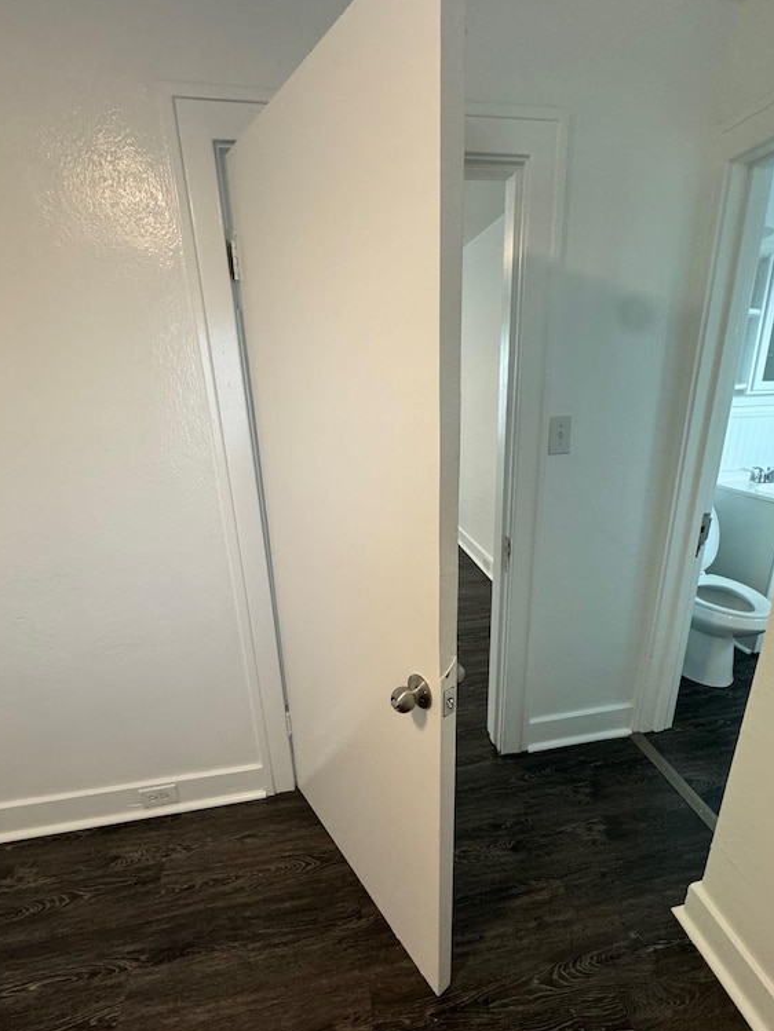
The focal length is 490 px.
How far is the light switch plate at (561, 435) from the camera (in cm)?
153.6
